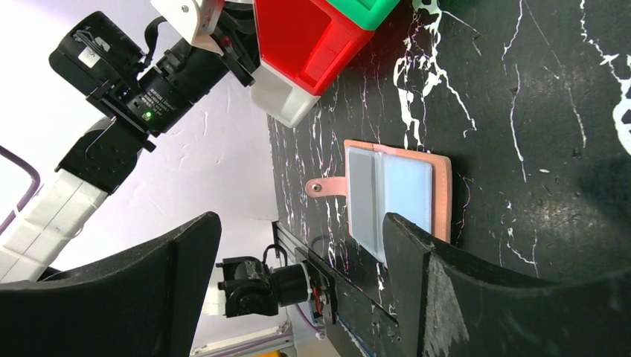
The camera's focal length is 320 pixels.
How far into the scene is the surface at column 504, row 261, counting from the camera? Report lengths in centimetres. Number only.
16.6
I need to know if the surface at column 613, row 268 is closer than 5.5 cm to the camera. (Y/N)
N
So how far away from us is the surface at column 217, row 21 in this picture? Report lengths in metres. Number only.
0.310
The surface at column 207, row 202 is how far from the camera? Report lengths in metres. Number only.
0.778
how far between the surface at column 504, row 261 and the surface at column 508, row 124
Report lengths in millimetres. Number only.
70
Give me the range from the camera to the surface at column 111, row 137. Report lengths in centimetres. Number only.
33.3
